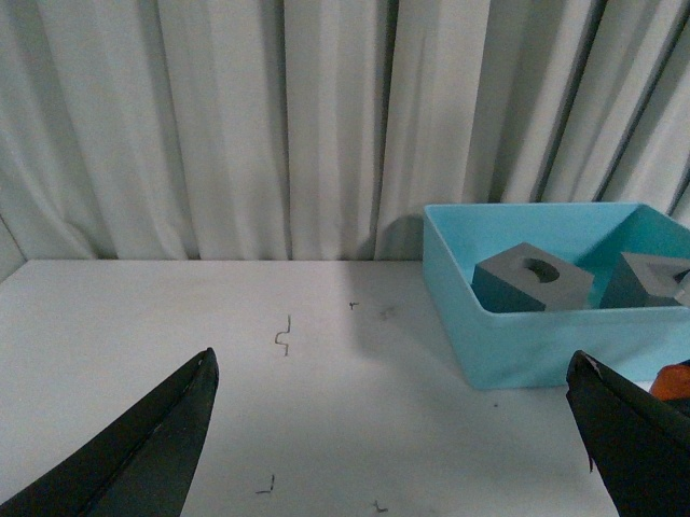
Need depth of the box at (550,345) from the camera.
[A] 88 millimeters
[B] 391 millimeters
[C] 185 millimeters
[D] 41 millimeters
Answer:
[B]
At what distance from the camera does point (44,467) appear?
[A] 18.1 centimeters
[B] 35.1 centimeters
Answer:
[B]
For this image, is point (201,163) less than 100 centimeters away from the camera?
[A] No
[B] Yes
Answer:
[B]
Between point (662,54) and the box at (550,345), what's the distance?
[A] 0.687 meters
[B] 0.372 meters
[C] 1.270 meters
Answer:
[B]
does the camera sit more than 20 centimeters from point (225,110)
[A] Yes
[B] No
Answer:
[A]
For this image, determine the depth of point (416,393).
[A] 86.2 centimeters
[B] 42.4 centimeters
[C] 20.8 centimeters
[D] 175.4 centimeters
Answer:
[B]
